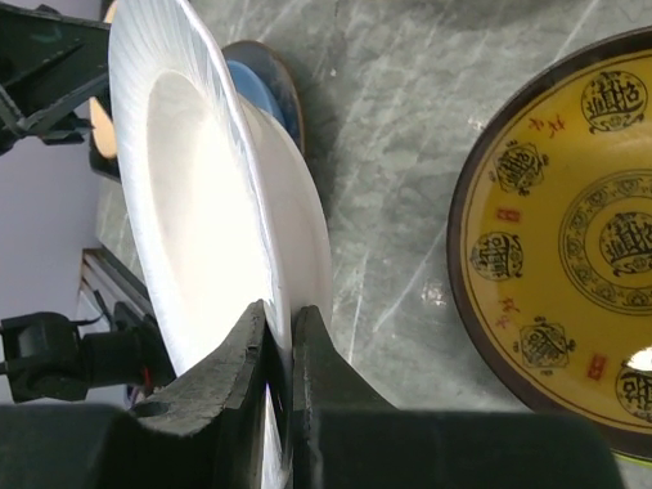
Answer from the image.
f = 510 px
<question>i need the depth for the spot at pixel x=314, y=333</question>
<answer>The camera sees the spot at pixel x=314, y=333 at a depth of 11.4 cm.</answer>
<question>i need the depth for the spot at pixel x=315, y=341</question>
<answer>The camera sees the spot at pixel x=315, y=341 at a depth of 10.9 cm.</answer>
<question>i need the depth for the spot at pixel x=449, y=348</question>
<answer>The camera sees the spot at pixel x=449, y=348 at a depth of 26.8 cm.</answer>
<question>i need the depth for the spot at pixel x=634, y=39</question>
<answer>The camera sees the spot at pixel x=634, y=39 at a depth of 18.4 cm.</answer>
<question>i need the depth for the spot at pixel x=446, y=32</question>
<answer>The camera sees the spot at pixel x=446, y=32 at a depth of 27.5 cm.</answer>
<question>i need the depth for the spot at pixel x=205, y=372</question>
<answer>The camera sees the spot at pixel x=205, y=372 at a depth of 9.0 cm.</answer>
